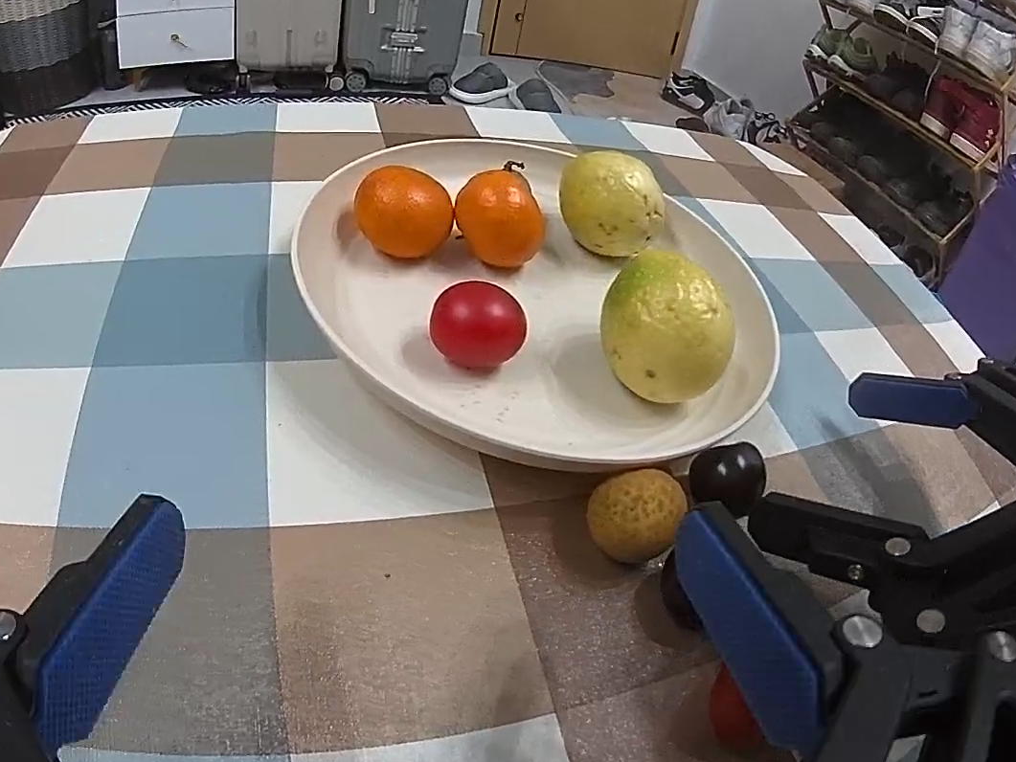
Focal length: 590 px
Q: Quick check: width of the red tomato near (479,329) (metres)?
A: 0.037 m.
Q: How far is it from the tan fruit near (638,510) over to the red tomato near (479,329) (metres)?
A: 0.092 m.
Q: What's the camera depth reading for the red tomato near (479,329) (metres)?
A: 0.227 m.
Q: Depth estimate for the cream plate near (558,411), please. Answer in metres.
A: 0.234 m.
